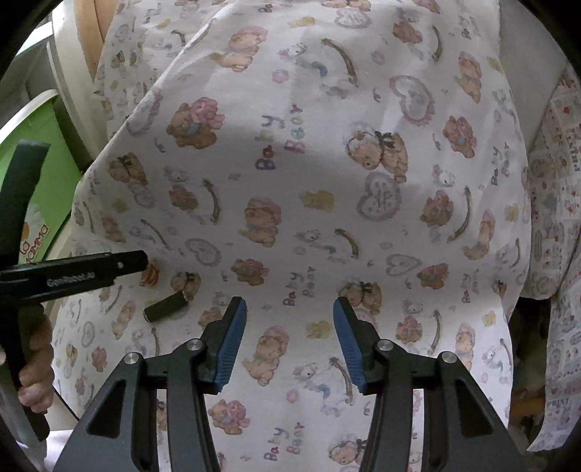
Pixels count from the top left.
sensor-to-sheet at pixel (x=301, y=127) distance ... 10.0 cm
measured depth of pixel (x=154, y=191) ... 13.7 cm
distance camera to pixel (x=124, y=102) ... 21.9 cm
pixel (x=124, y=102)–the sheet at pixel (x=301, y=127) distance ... 33.3 cm
